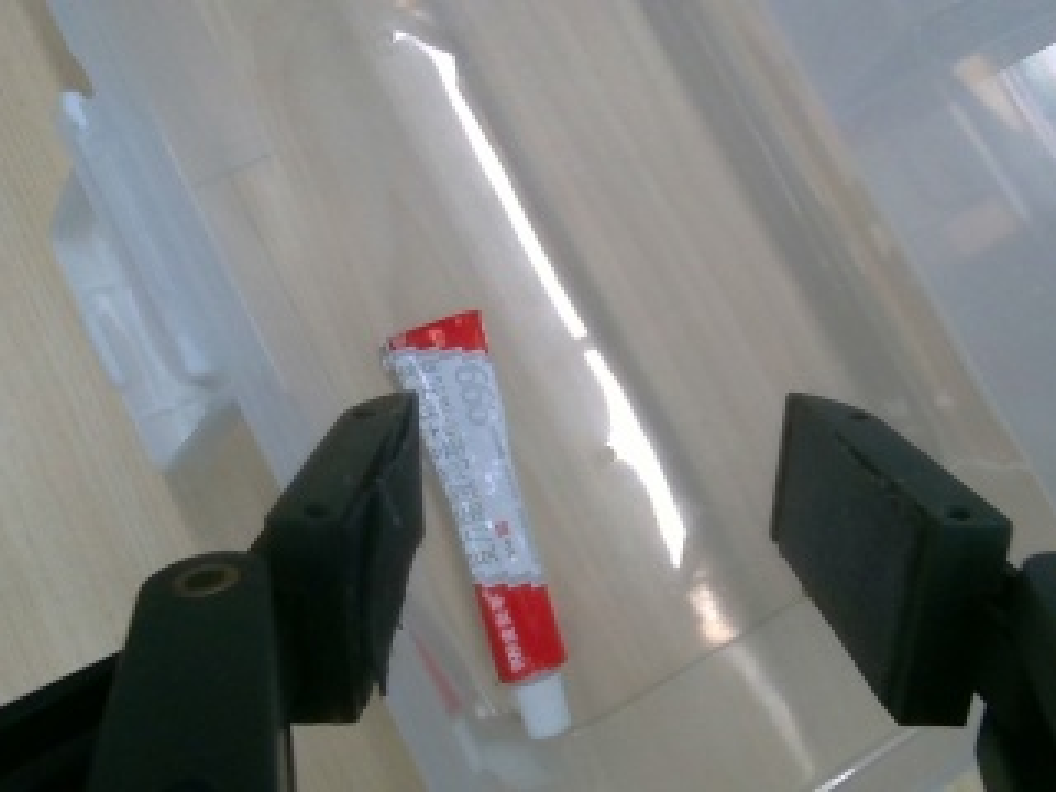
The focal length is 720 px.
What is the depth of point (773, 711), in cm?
23.0
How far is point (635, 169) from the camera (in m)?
0.249
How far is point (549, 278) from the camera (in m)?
0.241
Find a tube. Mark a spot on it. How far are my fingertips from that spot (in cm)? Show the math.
Where the fingertips would meet: at (590, 437), depth ≈ 11.2 cm
Tube: at (433, 354), depth ≈ 22.0 cm
Forward = object depth − fingertip depth = 22.0 − 11.2 = 10.8 cm
Right of the fingertips ≈ -3.9 cm
Down from the fingertips ≈ -1.9 cm
Straight-line distance = √(forward² + right² + down²) = √(10.8² + (-3.9)² + (-1.9)²) = 11.6 cm
